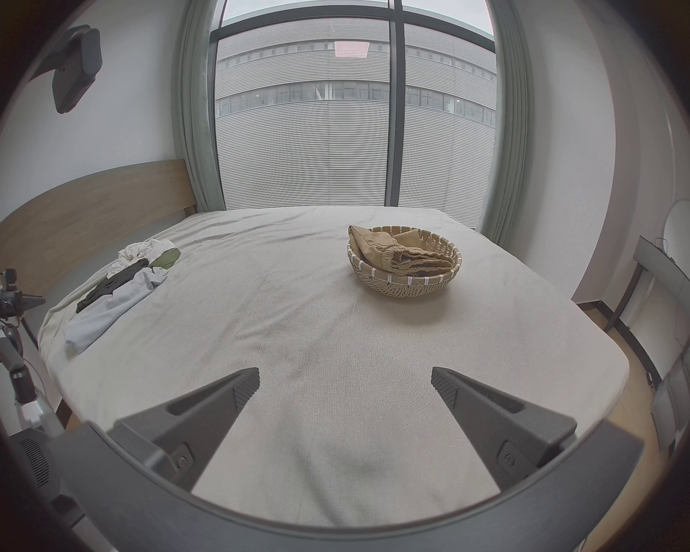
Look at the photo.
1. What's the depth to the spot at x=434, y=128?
The camera is 1037 millimeters from the spot at x=434, y=128.
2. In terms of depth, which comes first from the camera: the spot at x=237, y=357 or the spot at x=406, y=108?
It's the spot at x=237, y=357.
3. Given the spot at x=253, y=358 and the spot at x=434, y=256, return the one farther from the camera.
The spot at x=434, y=256.
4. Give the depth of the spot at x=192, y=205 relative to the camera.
It's about 1196 millimeters away.
